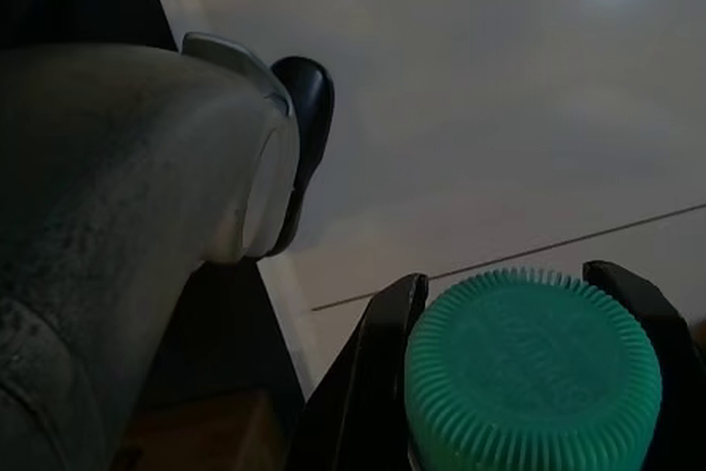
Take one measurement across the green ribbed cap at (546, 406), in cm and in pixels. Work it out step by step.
Real size ≈ 2.6 cm
Opposite edges: (406, 406), (659, 406)
Size in pixels = 659 - 406 = 253 px
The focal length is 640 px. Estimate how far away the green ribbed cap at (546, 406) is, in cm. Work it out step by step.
Distance = focal length * real size / size in pixels = 640 * 2.6 / 253 = 6.6 cm
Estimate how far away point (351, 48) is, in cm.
58.6
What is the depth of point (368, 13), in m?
0.58
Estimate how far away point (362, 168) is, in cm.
61.7
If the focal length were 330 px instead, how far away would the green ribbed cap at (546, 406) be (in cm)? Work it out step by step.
Distance = focal length * real size / size in pixels = 330 * 2.6 / 253 = 3.4 cm
